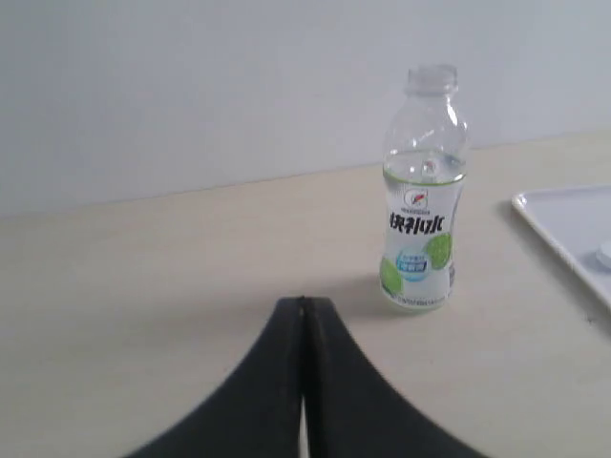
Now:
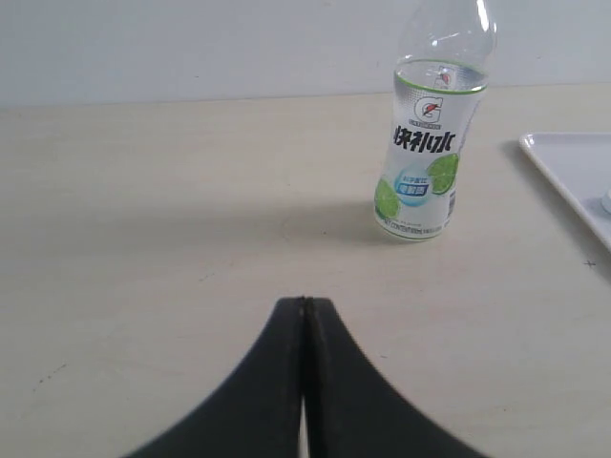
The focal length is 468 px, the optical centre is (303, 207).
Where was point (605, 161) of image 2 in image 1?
[597, 214]
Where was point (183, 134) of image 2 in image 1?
[201, 223]
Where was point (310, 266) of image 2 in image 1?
hidden
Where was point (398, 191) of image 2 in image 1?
[400, 268]
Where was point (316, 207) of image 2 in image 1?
[327, 286]
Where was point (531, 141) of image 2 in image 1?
[524, 201]
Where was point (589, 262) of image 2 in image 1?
[588, 319]
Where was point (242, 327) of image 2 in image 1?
hidden
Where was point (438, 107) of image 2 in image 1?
[425, 196]
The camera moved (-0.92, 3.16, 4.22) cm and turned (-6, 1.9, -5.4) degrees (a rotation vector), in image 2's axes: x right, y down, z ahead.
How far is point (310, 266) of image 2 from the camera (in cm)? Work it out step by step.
In image 1: hidden, so can't triangulate
Estimated depth: about 38.1 cm
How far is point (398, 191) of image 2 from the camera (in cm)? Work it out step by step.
In image 1: (400, 268)
Lens distortion: small
Without the rotation = (400, 268) rotated by (6, -1.9, 5.4) degrees = (379, 226)
Disparity in y = 226 - 191 = 35 px
Pixels from centre = 226 - 207 = 19 px
Depth = (focal length * move down - pixels from centre * move ahead) / disparity = (468 * 3.16 - 19 * 4.22) / 35 = (1478.88 - 80.18) / 35 = 1398.7 / 35 = 40.0 cm
